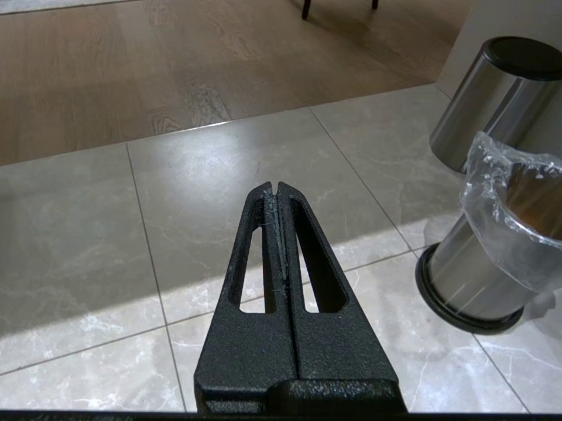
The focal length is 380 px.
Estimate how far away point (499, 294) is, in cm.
71.7
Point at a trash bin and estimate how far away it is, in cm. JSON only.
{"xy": [518, 69], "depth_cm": 88.6}
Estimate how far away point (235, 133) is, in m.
1.211
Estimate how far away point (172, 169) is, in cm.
109.6
